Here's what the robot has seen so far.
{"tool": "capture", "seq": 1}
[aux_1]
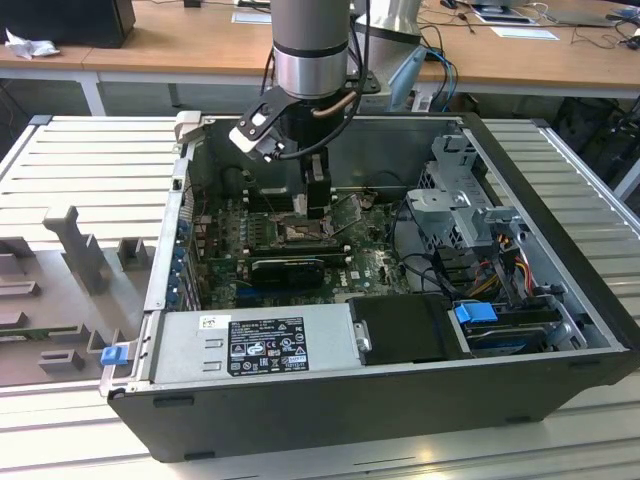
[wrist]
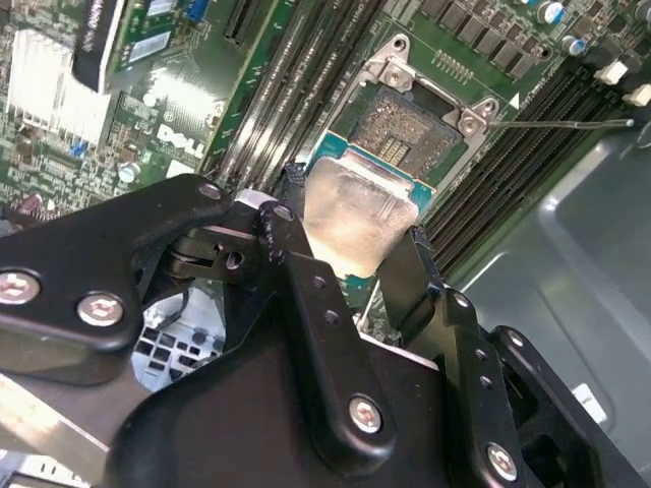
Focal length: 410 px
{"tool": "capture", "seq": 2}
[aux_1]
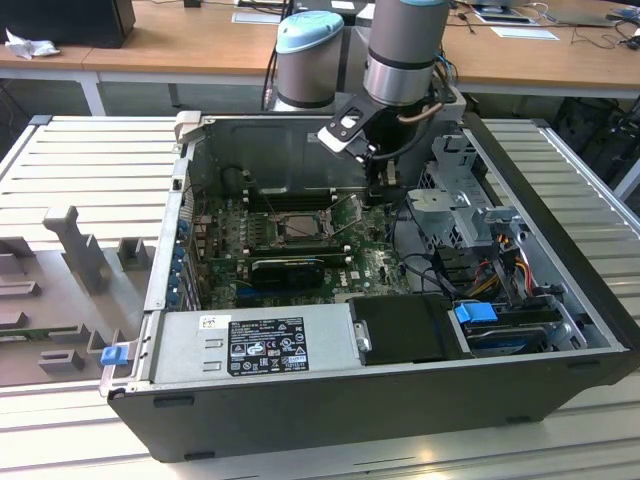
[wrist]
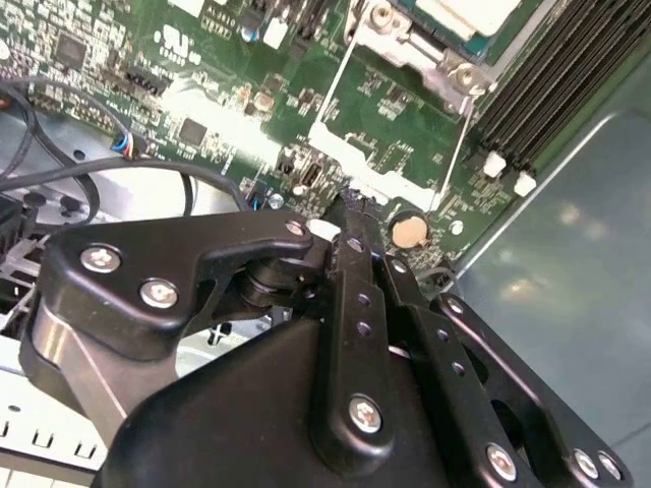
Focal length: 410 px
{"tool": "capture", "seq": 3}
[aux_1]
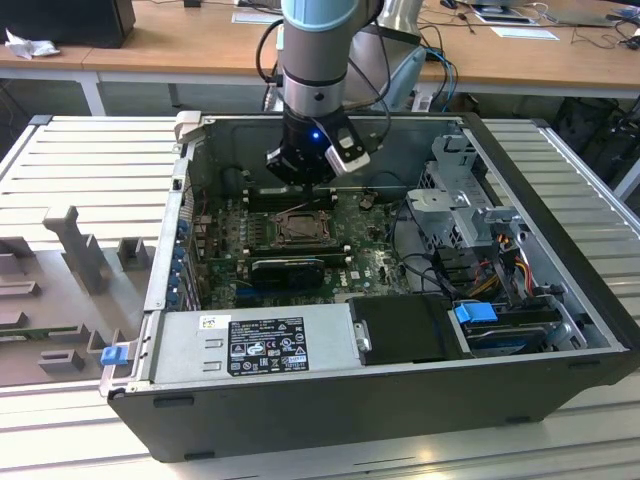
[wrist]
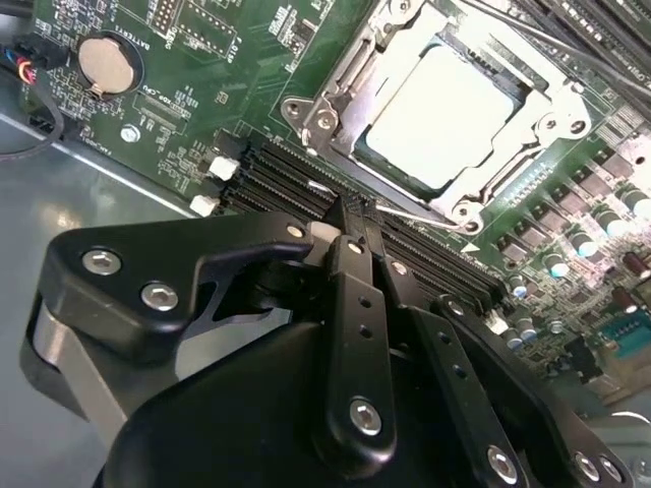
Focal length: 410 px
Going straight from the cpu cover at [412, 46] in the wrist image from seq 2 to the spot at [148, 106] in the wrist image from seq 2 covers 122 mm.
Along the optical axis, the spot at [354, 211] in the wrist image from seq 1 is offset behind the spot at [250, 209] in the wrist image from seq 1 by 27 mm.
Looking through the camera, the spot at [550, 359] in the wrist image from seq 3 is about 231 mm away.
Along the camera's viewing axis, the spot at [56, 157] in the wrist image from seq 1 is 220 mm out.
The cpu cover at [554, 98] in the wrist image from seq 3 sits 145 mm from the camera.
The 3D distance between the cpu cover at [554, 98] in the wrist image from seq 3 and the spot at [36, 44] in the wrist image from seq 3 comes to 186 mm.
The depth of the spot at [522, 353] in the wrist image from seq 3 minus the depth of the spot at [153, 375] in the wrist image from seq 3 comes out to 162 mm.
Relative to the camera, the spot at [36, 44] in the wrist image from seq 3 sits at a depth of 140 mm.
